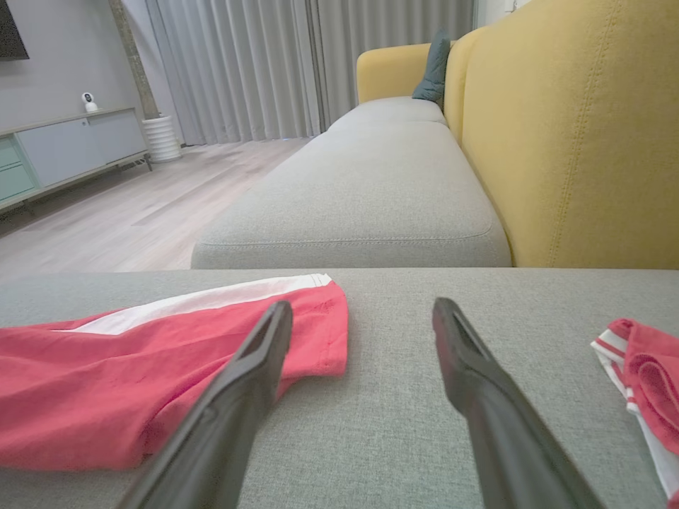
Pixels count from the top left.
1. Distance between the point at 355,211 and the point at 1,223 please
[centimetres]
Roughly 263 cm.
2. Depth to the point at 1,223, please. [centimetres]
218 cm or so.
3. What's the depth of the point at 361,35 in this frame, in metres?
The camera is 3.31 m from the point at 361,35.
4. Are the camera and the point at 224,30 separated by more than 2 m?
yes
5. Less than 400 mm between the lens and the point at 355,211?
no
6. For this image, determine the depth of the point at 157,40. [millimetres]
It's 3656 mm away.
